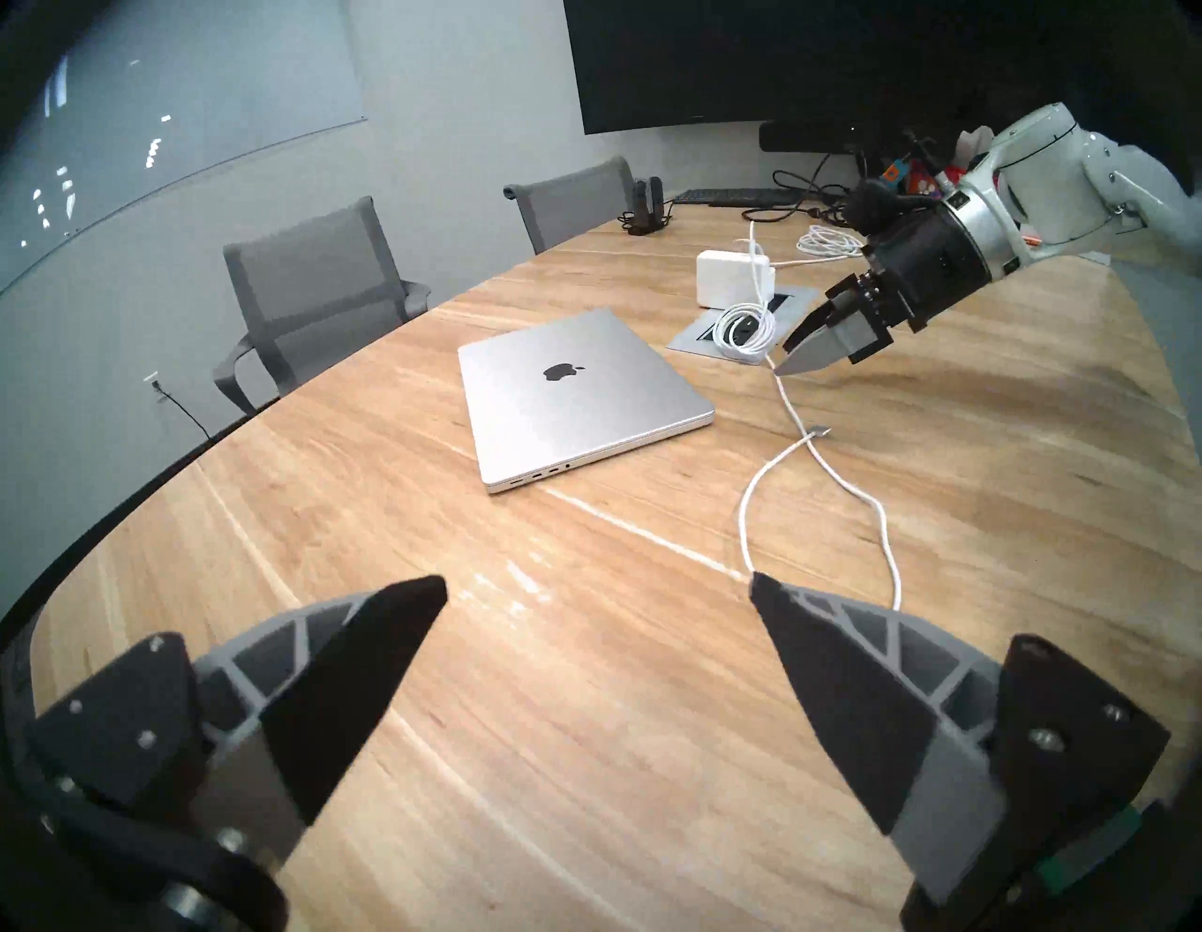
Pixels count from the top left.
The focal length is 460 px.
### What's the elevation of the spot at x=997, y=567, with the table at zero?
Its height is 0 mm.

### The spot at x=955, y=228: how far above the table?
It's 178 mm up.

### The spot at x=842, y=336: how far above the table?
It's 109 mm up.

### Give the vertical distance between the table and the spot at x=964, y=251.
It's 164 mm up.

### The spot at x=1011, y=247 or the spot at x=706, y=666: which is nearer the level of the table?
The spot at x=706, y=666 is lower.

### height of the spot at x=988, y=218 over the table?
Its height is 186 mm.

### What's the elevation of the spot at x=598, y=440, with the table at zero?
Its height is 17 mm.

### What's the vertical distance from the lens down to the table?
It's 261 mm up.

